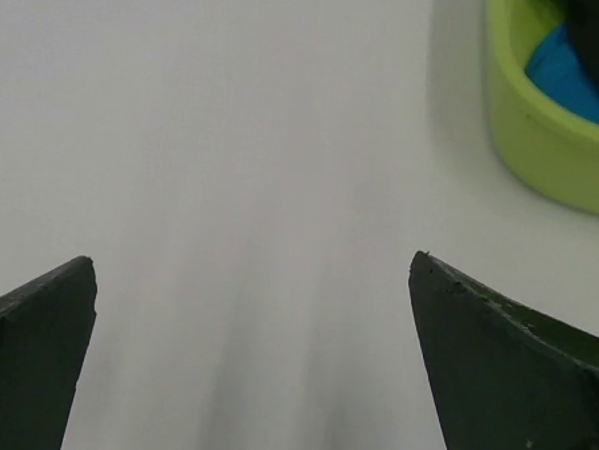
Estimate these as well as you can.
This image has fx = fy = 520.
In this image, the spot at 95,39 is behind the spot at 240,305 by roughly 0.11 m.
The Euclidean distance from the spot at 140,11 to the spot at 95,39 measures 0.04 m.
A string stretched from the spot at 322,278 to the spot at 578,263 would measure 0.13 m.
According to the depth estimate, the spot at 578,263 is 0.28 m from the camera.
